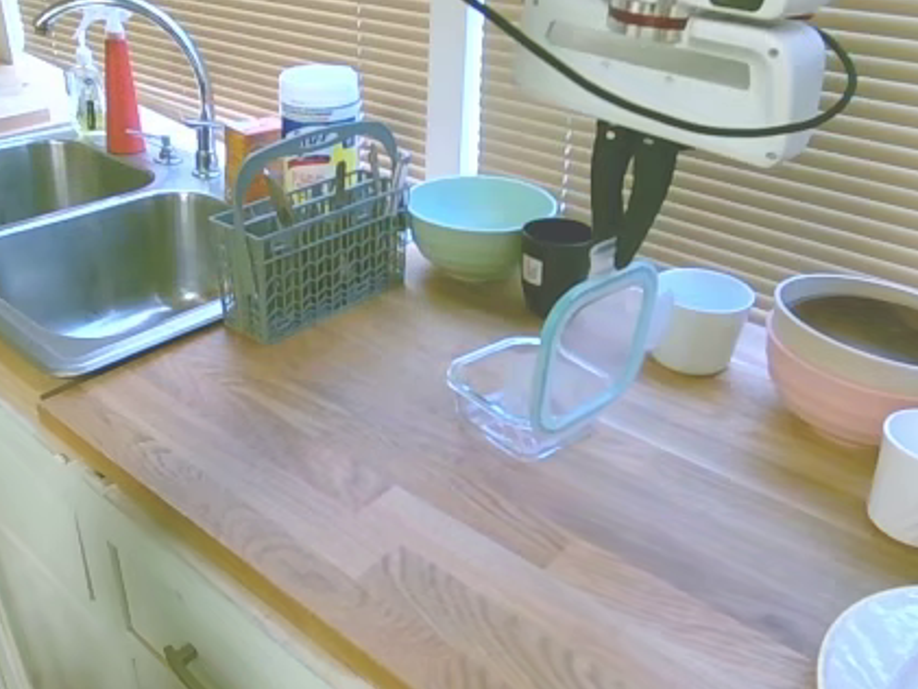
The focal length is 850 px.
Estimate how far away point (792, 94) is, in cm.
44.4
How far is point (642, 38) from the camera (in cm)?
50.3
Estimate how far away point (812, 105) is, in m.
0.46
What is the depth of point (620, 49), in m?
0.52
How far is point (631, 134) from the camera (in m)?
0.54
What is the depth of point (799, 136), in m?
0.46
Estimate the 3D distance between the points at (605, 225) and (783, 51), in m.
0.17
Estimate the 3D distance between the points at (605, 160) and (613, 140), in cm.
1.5
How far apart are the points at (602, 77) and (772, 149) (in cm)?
11.7
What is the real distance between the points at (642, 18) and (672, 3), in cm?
1.8
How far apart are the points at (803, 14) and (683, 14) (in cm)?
6.3
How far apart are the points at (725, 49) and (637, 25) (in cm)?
5.0
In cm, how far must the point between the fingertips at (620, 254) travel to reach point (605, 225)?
2.5
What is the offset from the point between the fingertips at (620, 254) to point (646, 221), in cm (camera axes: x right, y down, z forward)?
1.1, -1.9, -2.4
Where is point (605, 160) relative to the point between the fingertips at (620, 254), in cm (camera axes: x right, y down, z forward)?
-1.8, -5.8, -3.0
